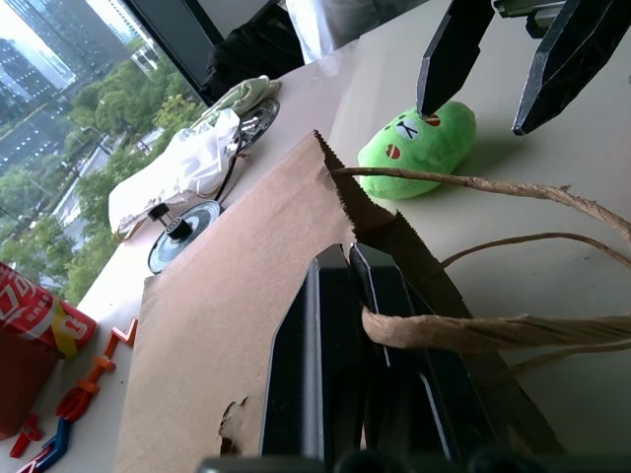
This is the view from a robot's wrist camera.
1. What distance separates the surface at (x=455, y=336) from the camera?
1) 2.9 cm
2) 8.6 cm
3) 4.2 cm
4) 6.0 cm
4
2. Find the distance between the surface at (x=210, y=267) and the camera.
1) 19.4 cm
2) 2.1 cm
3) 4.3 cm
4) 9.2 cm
1
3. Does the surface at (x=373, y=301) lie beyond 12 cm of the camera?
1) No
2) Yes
1
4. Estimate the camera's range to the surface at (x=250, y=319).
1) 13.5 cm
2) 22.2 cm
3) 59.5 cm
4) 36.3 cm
1
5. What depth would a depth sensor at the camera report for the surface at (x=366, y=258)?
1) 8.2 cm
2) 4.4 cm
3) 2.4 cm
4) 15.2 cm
1
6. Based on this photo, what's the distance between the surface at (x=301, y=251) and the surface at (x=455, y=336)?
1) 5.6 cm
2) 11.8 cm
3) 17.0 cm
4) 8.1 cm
4
